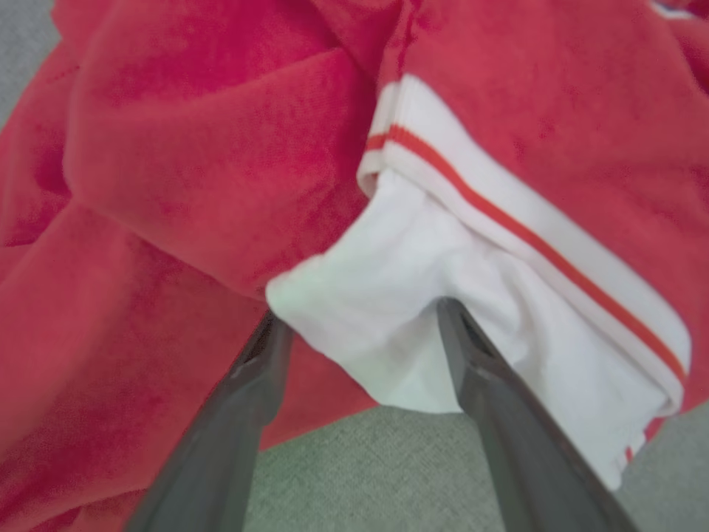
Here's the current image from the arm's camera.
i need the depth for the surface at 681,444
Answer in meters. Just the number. 0.154
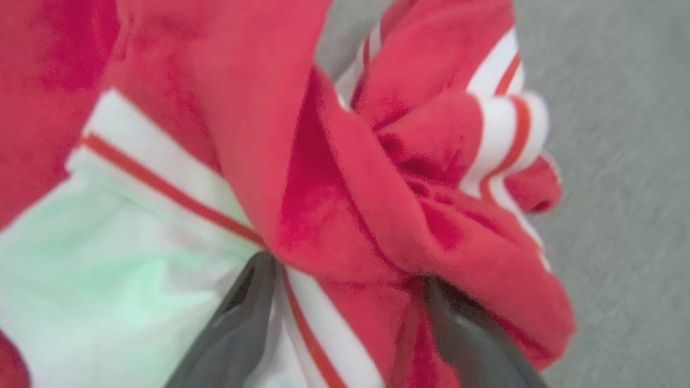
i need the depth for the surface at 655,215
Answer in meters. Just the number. 0.165
